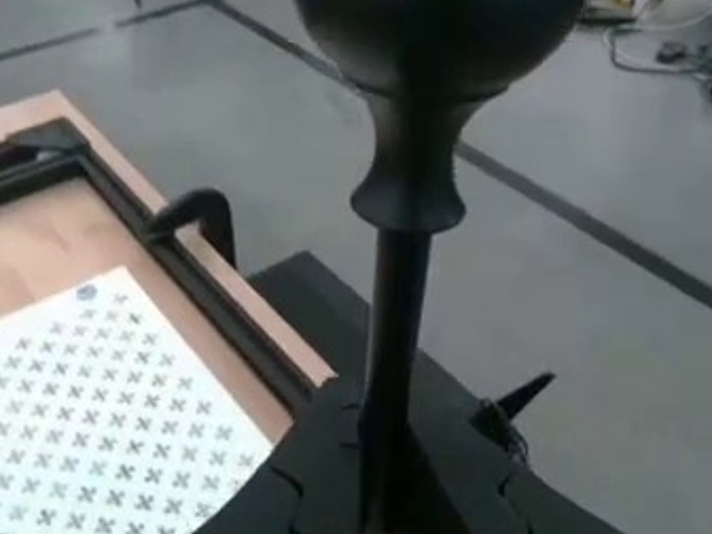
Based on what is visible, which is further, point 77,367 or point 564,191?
point 564,191

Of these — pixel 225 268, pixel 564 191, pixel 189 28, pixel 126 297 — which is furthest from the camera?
pixel 189 28

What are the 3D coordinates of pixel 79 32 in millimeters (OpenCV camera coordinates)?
(-1179, -995, 2900)

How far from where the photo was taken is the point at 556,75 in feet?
8.910

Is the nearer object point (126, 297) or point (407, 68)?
point (407, 68)

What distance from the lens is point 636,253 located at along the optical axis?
6.362 ft

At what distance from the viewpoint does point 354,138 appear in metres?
2.329

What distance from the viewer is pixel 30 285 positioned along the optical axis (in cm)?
52.7

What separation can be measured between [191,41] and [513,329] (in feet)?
6.244

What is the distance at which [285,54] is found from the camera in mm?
2794

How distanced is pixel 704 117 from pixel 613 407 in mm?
1432

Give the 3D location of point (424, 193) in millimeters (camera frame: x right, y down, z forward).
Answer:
(8, -8, 79)

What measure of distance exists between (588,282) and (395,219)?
1.858 metres

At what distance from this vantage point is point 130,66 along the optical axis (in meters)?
2.677

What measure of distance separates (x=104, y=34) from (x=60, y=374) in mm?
2937

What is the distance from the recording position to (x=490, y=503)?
6.6 centimetres

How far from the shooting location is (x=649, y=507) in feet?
4.447

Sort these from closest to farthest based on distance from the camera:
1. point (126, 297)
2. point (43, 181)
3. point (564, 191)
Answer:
point (126, 297), point (43, 181), point (564, 191)

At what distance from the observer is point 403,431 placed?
0.284ft

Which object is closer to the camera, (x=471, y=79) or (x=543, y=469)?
(x=471, y=79)

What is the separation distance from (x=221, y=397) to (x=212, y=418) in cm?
1.1

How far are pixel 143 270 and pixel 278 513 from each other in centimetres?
50.8

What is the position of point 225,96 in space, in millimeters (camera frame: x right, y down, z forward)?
(-477, -617, 2513)
